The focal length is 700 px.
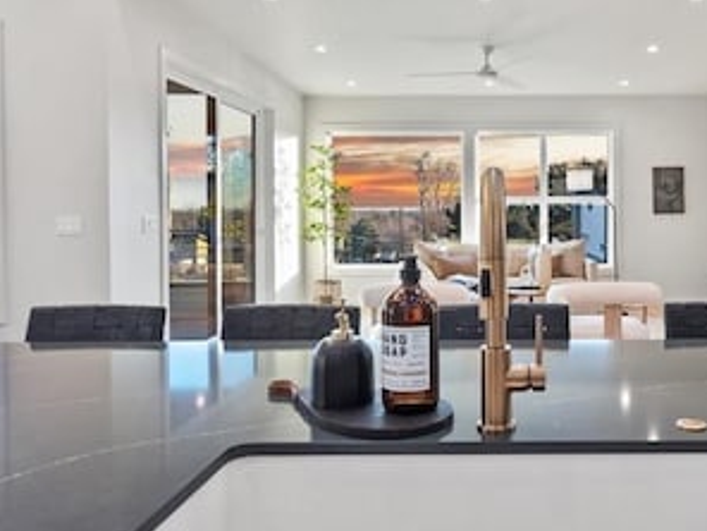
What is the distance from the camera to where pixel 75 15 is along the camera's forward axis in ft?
13.3

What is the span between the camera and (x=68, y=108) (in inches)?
162

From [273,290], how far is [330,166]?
1858 mm

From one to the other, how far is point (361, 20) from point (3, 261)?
105 inches

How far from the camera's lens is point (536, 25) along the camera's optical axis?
491 cm

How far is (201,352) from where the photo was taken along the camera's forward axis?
1.80 metres

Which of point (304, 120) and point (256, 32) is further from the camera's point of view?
point (304, 120)

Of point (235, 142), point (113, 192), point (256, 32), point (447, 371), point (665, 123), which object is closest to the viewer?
point (447, 371)

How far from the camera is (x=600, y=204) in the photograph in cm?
799

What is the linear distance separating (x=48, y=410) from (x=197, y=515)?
1.59ft

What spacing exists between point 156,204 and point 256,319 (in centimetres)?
263

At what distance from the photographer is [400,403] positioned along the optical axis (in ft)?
3.68

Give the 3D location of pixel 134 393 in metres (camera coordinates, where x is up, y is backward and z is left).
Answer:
(-0.23, -1.43, 0.38)

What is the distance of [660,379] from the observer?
1.32 m

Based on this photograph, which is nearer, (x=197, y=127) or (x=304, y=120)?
(x=197, y=127)

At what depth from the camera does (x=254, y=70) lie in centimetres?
662

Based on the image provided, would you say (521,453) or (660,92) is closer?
(521,453)

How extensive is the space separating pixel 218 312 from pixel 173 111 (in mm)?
1662

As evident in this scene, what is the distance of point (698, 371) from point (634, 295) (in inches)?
141

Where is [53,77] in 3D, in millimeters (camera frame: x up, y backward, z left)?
(1037, -4120, 1572)

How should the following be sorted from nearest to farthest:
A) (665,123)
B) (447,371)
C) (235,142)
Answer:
(447,371)
(235,142)
(665,123)

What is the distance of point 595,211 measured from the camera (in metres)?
8.05

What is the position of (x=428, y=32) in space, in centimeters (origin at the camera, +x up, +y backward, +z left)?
(181, -529, -59)
